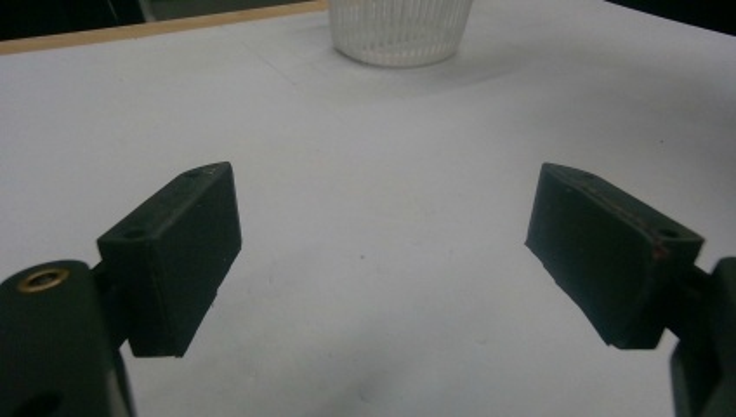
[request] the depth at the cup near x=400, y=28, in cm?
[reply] 30.4 centimeters
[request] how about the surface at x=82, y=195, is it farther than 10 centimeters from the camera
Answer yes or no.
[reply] yes
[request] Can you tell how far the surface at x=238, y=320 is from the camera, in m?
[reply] 0.149 meters
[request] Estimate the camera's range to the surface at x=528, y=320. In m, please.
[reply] 0.158 meters
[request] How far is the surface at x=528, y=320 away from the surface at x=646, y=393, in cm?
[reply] 4.6 centimeters
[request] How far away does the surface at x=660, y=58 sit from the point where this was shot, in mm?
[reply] 401 millimeters
